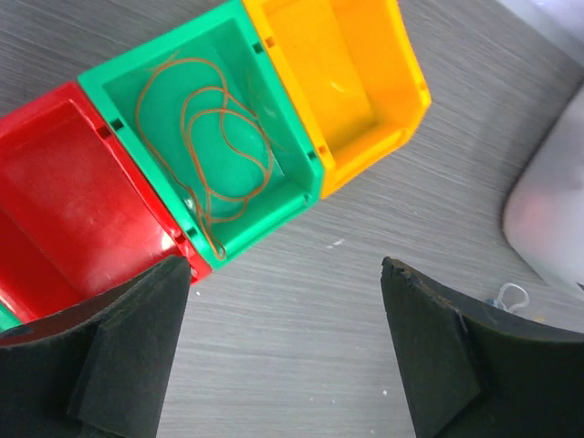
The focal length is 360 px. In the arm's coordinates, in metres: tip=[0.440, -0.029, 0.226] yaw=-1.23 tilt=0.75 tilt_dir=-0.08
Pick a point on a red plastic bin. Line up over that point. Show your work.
Red plastic bin: pixel (86, 224)
Spot straight below the gripper: (207, 198)
Gap right in the picture ≈ -0.105 m
Gap up in the picture ≈ -0.017 m
Picture right, in the arm's axes = (cos(yaw), sin(yaw)) = (cos(-1.23), sin(-1.23)) = (0.334, -0.942)
Picture up, in the arm's axes = (-sin(yaw), cos(yaw)) = (0.942, 0.334)
Move = gap right × picture right + gap up × picture up = -0.105 × (0.334, -0.942) + (-0.017) × (0.942, 0.334) = (-0.051, 0.093) m
Target = tip + move = (0.440, -0.029) + (-0.051, 0.093) = (0.389, 0.064) m
Distance to move = √((-0.051)² + 0.093²) = 0.106 m
Lined up before moving (within 0.02 m)? 0.106 ≥ 0.02, so no
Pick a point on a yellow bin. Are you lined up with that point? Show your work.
Yellow bin: pixel (341, 54)
Spot straight below the gripper: (207, 198)
Gap right in the picture ≈ 0.138 m
Gap up in the picture ≈ 0.140 m
Picture right, in the arm's axes = (cos(yaw), sin(yaw)) = (cos(-1.23), sin(-1.23)) = (0.334, -0.942)
Picture up, in the arm's axes = (-sin(yaw), cos(yaw)) = (0.942, 0.334)
Move = gap right × picture right + gap up × picture up = 0.138 × (0.334, -0.942) + 0.140 × (0.942, 0.334) = (0.178, -0.083) m
Target = tip + move = (0.440, -0.029) + (0.178, -0.083) = (0.618, -0.112) m
Distance to move = √(0.178² + (-0.083)²) = 0.196 m
Lined up (within 0.02 m)? 0.196 ≥ 0.02, so no
